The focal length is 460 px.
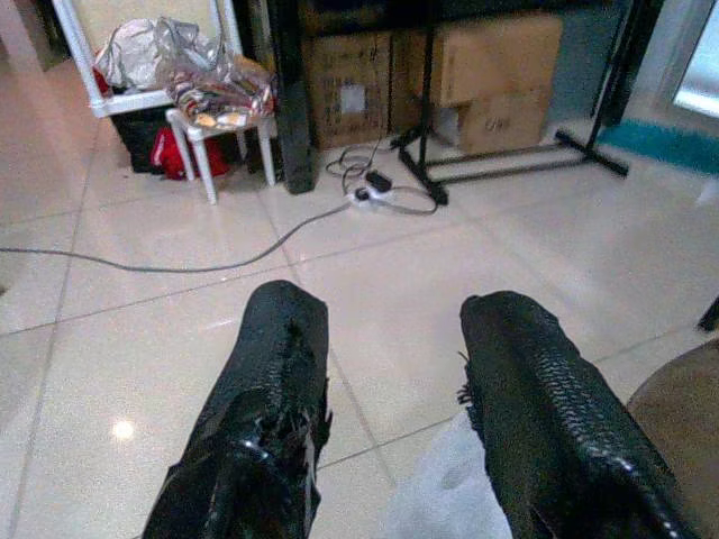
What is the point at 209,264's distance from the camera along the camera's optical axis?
113.2 cm

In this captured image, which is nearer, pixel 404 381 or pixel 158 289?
pixel 404 381

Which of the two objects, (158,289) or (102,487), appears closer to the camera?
(102,487)

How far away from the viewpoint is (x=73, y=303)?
1.042m

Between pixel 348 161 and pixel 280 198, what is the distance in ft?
1.009

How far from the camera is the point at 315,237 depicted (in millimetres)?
1208

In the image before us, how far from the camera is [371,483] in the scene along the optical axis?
0.696 m

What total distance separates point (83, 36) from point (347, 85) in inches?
32.24

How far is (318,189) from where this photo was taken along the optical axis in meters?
1.417

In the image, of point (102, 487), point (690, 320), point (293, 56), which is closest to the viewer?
point (102, 487)

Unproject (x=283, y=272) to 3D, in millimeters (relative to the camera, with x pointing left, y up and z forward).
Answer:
(184, -16, 1097)

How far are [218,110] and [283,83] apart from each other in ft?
0.617

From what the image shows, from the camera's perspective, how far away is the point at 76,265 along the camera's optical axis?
1.156m

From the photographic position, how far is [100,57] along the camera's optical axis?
1.406 m

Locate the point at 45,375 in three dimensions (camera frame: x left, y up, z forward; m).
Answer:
(0.618, -0.216, 0.892)

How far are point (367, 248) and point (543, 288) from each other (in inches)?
16.74

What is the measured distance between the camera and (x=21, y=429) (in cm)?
80.9

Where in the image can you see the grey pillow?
(443, 494)
